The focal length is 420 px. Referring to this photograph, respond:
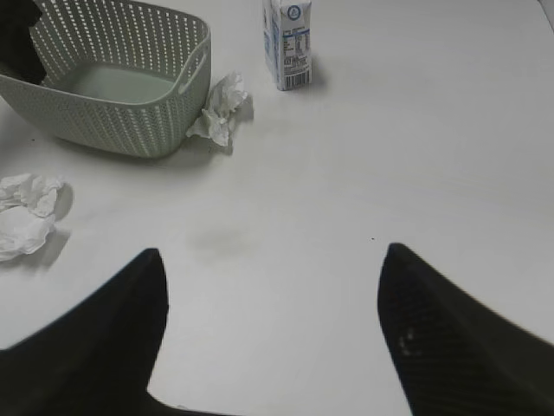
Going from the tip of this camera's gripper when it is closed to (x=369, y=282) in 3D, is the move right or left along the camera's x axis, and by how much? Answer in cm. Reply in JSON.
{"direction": "right", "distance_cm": 7.3}

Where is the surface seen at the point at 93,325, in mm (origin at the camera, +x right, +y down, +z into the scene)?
(-35, 25, 81)

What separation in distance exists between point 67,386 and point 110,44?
543 mm

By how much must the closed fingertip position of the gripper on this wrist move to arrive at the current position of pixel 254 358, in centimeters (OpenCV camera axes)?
(-1.6, 9.6, 19.0)

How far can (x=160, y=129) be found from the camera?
40.6cm

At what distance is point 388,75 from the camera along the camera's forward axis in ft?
1.63

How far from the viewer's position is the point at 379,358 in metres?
0.30

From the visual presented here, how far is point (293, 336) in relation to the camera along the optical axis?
318 millimetres

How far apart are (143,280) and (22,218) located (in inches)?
13.21

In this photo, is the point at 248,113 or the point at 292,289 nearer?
the point at 292,289

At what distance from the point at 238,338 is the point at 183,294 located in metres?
0.06

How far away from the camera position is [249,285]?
0.35m

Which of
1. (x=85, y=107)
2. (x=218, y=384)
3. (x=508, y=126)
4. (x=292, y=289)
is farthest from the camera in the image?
(x=508, y=126)

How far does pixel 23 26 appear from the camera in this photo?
0.41 meters

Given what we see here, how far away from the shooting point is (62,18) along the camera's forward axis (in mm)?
504

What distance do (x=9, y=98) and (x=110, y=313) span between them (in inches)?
16.25

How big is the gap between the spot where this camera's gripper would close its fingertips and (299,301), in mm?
222

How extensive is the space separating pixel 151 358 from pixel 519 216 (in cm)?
34.8

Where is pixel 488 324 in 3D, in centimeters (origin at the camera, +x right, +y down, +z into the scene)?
(3.9, 2.4, 7.9)

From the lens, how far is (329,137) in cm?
44.4

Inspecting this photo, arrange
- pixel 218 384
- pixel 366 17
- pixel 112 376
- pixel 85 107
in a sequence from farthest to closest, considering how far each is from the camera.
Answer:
1. pixel 366 17
2. pixel 85 107
3. pixel 218 384
4. pixel 112 376

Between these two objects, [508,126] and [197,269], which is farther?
[508,126]

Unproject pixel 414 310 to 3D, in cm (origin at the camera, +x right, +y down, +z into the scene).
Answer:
(3.0, 2.6, 9.6)

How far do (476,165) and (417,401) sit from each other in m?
0.35

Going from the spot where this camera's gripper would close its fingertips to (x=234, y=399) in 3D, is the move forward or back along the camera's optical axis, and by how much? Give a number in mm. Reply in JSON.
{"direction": "forward", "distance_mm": 174}

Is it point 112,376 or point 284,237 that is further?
point 284,237

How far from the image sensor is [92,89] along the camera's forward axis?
20.65 inches
